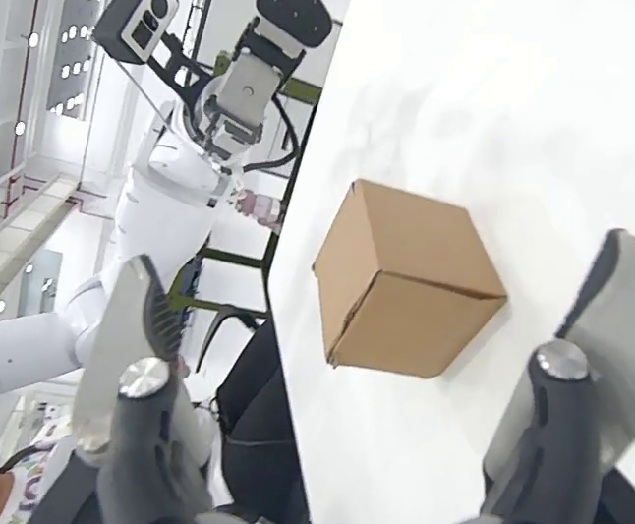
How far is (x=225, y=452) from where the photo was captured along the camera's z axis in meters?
0.926

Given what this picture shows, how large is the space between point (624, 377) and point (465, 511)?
22.2cm

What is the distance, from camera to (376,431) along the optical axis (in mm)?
380

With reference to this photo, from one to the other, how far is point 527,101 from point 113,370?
0.262 metres

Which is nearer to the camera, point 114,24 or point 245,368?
point 114,24

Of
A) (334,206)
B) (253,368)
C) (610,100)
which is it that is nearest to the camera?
(610,100)

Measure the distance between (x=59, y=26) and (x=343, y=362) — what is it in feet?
23.233

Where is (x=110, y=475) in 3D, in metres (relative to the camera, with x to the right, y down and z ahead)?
(-0.031, 0.031, 0.074)

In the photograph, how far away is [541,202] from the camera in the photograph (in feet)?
0.783

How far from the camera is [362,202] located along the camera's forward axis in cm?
28.3

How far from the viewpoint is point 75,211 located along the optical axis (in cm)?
601.2

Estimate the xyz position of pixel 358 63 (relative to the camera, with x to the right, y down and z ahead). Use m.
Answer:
(0.051, -0.260, 0.591)

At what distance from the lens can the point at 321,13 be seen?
35.1cm

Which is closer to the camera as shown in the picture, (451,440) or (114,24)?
(451,440)

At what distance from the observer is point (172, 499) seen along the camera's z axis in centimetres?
7.0

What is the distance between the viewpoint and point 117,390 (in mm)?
89

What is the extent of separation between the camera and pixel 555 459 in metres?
0.066

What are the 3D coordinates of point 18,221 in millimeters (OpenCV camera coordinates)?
(-3678, -519, 6099)

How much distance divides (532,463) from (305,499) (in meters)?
0.918

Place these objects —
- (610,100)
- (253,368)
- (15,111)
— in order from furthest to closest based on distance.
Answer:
(15,111) > (253,368) > (610,100)

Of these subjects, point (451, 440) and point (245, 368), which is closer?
point (451, 440)

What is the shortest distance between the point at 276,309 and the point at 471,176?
50.9 cm

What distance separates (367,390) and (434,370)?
4.75 inches
